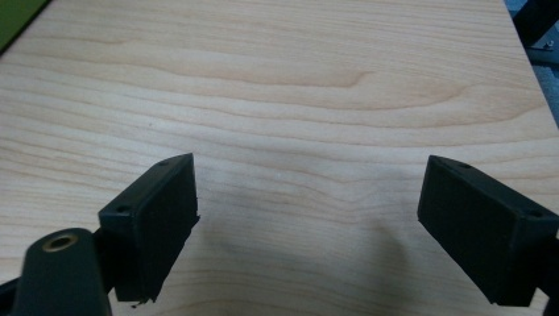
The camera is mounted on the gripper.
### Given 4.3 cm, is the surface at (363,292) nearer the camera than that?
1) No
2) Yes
1

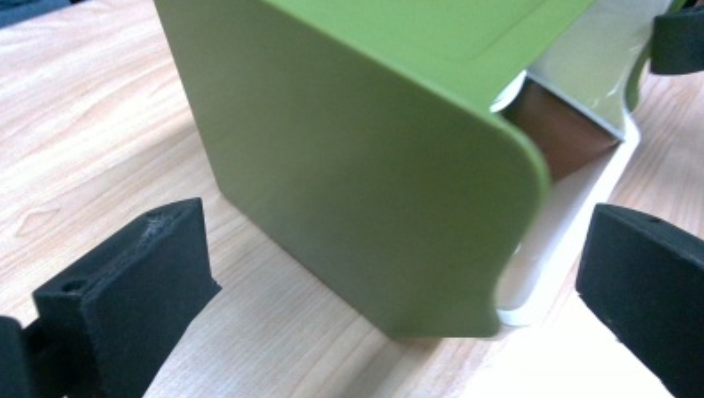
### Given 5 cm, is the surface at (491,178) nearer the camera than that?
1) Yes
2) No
2

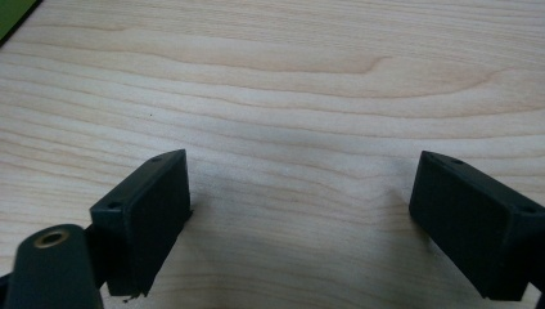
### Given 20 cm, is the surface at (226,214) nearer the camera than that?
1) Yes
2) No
1

